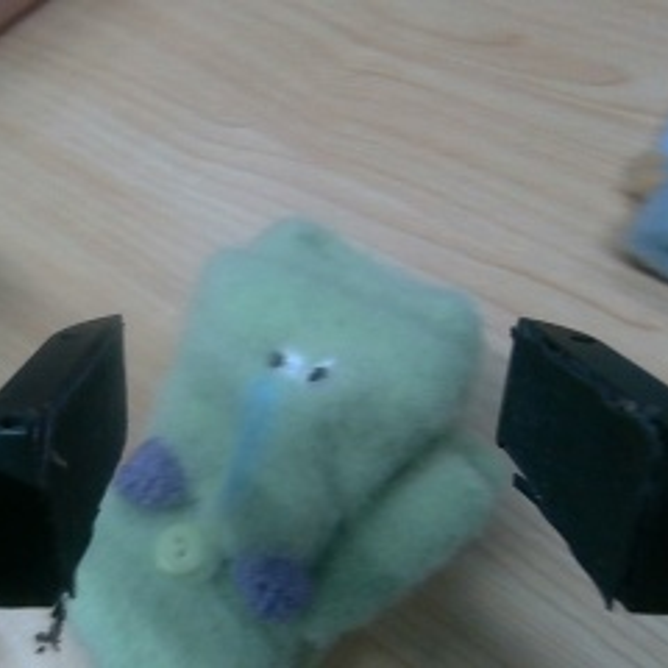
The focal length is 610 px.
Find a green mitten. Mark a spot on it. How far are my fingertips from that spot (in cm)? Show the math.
Where the fingertips would meet: at (302, 368), depth ≈ 11.2 cm
Green mitten: at (301, 491), depth ≈ 10.0 cm
Forward = object depth - fingertip depth = 10.0 - 11.2 = -1.2 cm
Right of the fingertips ≈ -0.1 cm
Down from the fingertips ≈ 2.0 cm
Straight-line distance = √(forward² + right² + down²) = √((-1.2)² + (-0.1)² + 2.0²) = 2.3 cm
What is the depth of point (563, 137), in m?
0.210
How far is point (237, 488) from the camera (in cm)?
10.5
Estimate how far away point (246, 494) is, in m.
0.102
